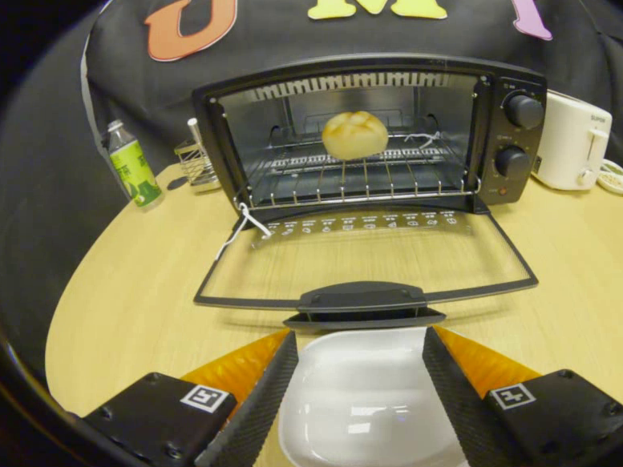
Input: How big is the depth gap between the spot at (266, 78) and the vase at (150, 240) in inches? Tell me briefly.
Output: I can't see the vase here.
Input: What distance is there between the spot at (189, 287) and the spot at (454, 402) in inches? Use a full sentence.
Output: Measured point to point, the spot at (189, 287) and the spot at (454, 402) are 10.3 in apart.
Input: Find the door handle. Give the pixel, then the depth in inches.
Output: (366, 299), 6.0 in
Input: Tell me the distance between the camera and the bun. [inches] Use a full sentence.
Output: The distance from the camera to the bun is 9.3 in.
